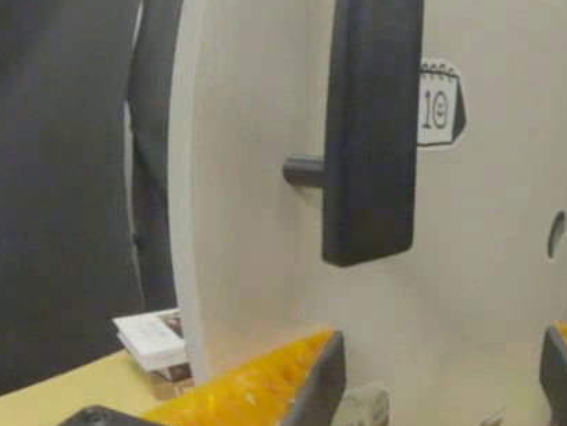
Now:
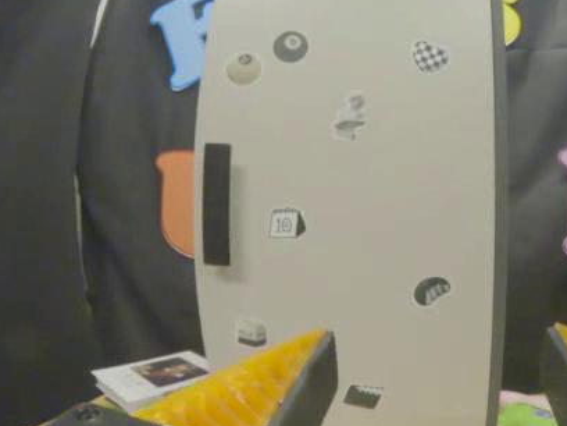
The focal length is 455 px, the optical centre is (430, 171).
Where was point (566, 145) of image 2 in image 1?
out of view
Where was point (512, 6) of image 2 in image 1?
out of view
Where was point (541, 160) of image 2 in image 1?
out of view
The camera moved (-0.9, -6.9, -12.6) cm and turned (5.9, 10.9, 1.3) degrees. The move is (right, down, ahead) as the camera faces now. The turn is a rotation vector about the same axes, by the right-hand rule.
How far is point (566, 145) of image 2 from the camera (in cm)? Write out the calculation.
Same point in image 1: out of view, so can't triangulate
Depth ≈ 108.4 cm
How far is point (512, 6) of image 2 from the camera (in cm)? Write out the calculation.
Same point in image 1: out of view, so can't triangulate
Depth ≈ 111.6 cm
